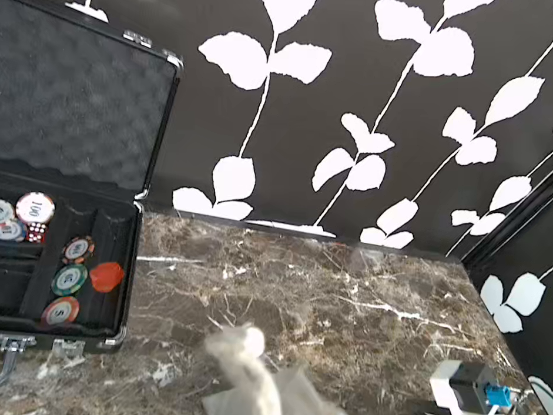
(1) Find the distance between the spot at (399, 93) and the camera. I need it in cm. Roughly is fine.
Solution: 62 centimeters.
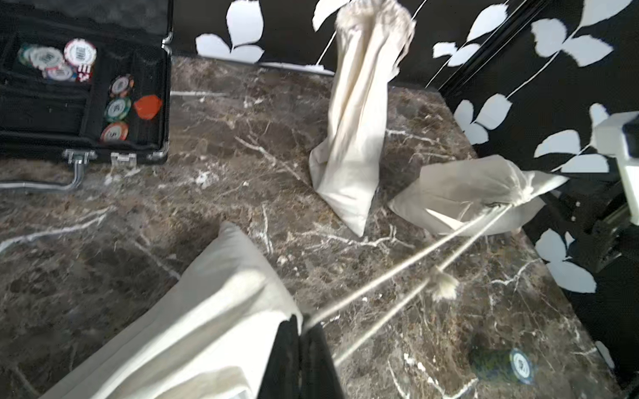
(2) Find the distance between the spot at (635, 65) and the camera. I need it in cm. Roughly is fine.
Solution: 60 centimeters.
